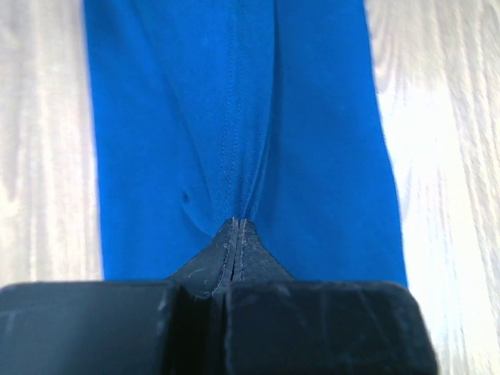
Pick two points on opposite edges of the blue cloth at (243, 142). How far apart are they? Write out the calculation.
Actual size ≈ 19.6 cm
Endpoints: (96, 142), (383, 142)
Size in pixels = 383 - 96 = 287 px
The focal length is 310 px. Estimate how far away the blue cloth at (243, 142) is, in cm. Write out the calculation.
Distance = focal length · actual size / size in pixels = 310 · 19.6 / 287 = 21.2 cm
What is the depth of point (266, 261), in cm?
9.1
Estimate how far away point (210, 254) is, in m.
0.10
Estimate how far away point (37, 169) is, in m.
0.23
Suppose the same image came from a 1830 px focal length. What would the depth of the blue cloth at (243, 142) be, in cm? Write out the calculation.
Distance = focal length · actual size / size in pixels = 1830 · 19.6 / 287 = 125.0 cm
